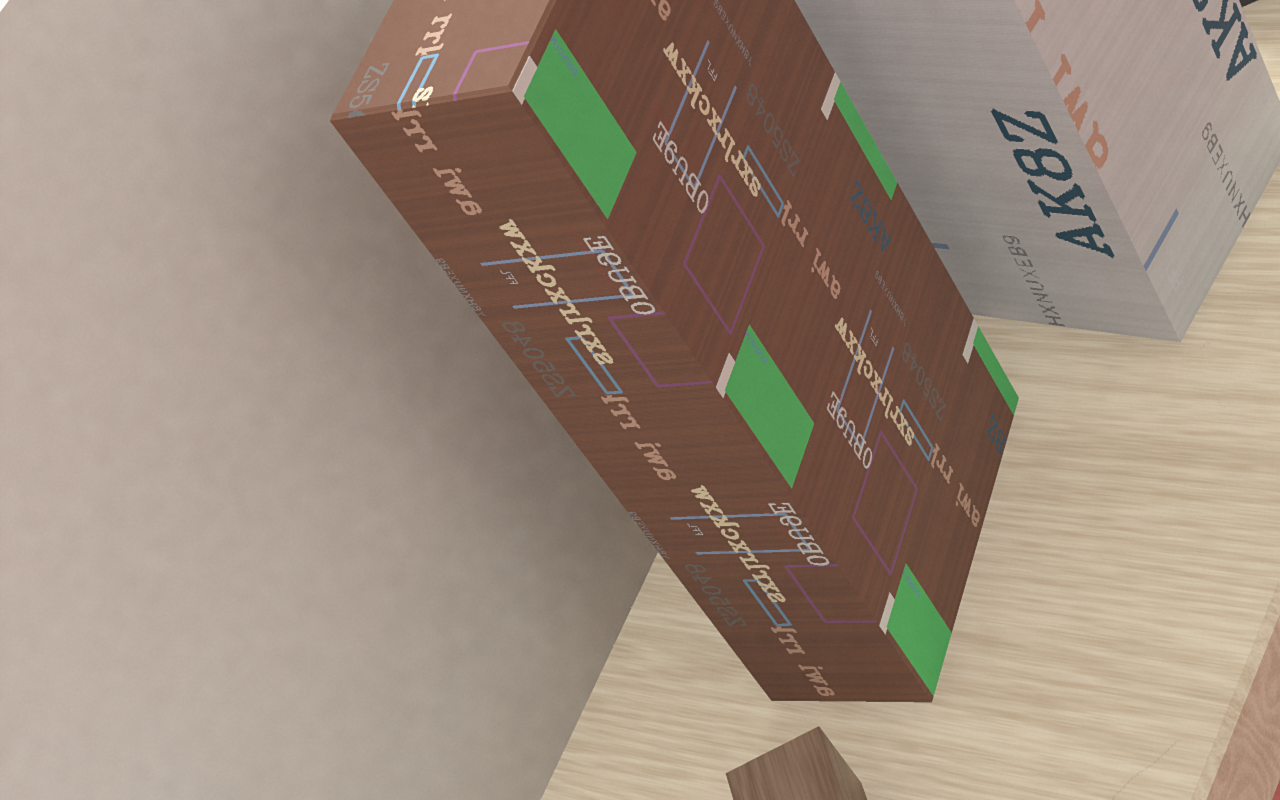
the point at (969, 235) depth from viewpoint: 56 centimeters
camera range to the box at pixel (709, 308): 45 centimeters
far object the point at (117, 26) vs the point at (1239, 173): the point at (1239, 173)
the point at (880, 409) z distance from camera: 50 centimeters
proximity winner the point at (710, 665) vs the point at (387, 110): the point at (387, 110)
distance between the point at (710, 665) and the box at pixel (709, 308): 13 centimeters
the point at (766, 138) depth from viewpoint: 47 centimeters
